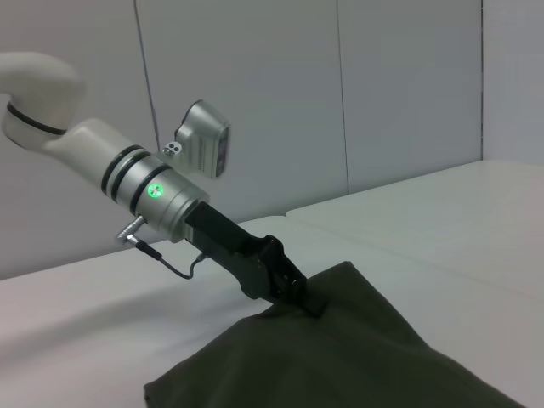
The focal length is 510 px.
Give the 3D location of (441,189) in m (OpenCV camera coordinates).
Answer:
(0.331, -0.031, 1.041)

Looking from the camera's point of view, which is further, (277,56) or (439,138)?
(439,138)

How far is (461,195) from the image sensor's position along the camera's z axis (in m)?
0.989

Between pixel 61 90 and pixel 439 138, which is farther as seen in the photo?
pixel 439 138

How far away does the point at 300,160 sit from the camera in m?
1.023

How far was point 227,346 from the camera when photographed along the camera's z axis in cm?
45.6

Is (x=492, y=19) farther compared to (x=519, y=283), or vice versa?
(x=492, y=19)

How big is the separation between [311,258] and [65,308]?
0.329 meters

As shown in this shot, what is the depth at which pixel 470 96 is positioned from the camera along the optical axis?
1.213 meters

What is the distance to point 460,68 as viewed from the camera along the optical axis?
1.182 metres

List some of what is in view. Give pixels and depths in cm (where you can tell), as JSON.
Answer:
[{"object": "pale wall", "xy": [408, 84], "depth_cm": 112.2}, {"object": "shirt", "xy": [357, 356]}]

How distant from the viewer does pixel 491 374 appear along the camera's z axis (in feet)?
1.386

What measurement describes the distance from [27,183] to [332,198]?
0.577 meters

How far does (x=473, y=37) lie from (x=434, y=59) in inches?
4.83

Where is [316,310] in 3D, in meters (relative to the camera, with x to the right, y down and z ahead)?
(0.037, 0.099, 0.482)

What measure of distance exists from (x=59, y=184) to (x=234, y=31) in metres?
0.390

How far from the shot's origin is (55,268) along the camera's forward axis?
0.806 metres

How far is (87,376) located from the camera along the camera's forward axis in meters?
0.485
